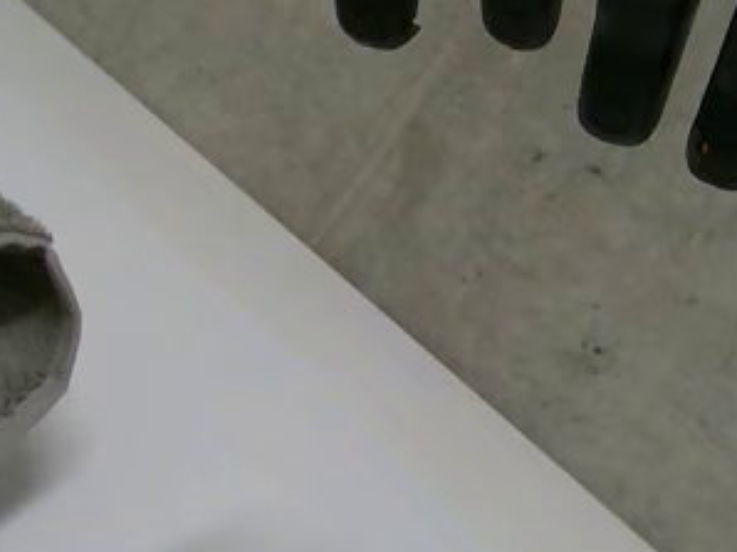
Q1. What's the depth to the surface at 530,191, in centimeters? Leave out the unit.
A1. 67.2

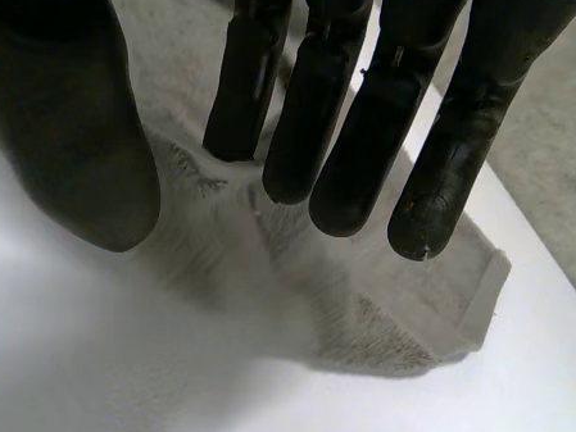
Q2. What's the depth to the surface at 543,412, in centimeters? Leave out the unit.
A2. 36.4

